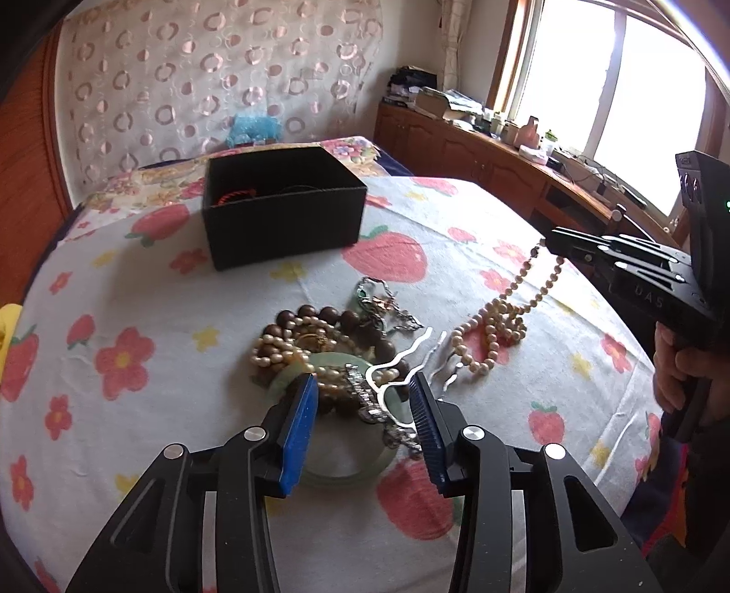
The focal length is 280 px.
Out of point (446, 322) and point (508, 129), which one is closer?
point (446, 322)

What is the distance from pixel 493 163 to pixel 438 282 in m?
1.359

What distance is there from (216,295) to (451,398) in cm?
17.4

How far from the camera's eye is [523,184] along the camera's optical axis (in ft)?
3.579

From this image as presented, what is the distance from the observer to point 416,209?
1.034 feet

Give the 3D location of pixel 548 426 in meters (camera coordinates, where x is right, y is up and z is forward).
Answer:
(0.126, -0.079, 0.150)

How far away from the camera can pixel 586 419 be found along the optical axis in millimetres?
155

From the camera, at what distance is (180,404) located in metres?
0.127

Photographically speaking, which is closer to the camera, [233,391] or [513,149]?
[233,391]

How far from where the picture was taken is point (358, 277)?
8.56 inches

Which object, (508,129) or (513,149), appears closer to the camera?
(513,149)

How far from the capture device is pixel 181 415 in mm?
123

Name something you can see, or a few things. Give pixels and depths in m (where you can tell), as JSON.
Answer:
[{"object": "pearl necklace", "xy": [497, 319]}, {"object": "red bracelet", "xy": [231, 195]}, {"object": "open black box", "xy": [283, 205], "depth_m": 0.184}]

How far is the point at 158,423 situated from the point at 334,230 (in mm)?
189

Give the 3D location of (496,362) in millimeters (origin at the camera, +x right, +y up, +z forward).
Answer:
(94, -37, 181)

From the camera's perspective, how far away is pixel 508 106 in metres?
1.393

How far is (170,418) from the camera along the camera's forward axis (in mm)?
120

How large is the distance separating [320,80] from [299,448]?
2.190 meters
